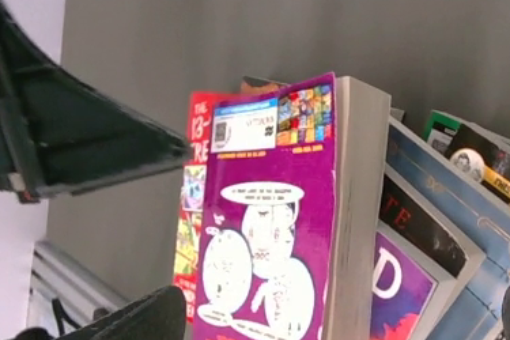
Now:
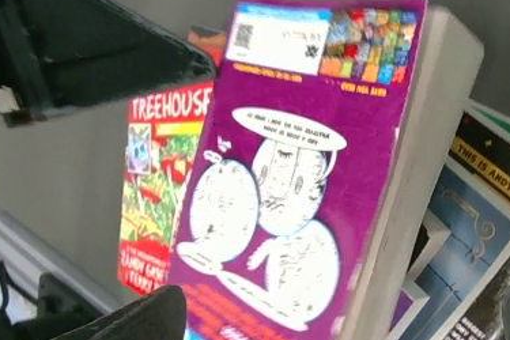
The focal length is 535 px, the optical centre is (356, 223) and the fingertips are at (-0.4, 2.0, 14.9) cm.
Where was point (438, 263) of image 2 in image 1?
[476, 284]
